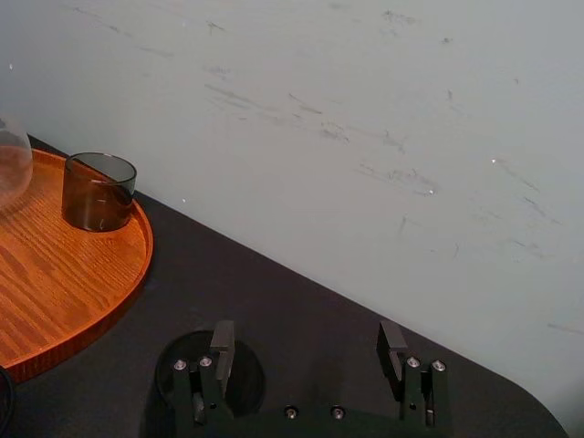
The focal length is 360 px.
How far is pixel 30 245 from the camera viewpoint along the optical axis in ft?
1.046

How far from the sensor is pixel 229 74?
395 millimetres

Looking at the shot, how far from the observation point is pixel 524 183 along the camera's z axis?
1.130 feet

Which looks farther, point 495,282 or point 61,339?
point 495,282

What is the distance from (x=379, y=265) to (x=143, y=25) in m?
0.384

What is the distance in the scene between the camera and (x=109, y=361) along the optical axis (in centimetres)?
25.5

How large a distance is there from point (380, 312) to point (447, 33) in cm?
30.3

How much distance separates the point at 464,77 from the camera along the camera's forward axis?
330 millimetres

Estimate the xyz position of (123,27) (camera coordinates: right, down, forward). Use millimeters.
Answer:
(-198, -229, 413)

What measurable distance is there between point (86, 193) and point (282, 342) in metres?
0.236

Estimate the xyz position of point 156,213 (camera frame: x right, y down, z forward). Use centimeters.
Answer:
(-17.0, -1.3, 44.2)

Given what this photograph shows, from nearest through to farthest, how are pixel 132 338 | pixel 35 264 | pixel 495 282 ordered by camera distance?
1. pixel 132 338
2. pixel 35 264
3. pixel 495 282

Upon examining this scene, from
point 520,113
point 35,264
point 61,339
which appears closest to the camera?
point 61,339

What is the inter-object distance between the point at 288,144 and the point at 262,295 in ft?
0.549

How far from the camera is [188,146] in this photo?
439 mm

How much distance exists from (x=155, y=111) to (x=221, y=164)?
10.5 cm

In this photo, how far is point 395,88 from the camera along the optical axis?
351 mm

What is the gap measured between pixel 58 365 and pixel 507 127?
0.415 m

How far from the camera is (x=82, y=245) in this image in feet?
1.126

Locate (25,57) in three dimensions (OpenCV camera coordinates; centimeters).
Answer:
(-35.2, -22.0, 46.7)

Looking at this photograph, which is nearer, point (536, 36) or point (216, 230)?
point (536, 36)

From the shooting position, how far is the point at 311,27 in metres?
0.355

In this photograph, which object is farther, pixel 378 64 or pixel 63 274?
pixel 378 64
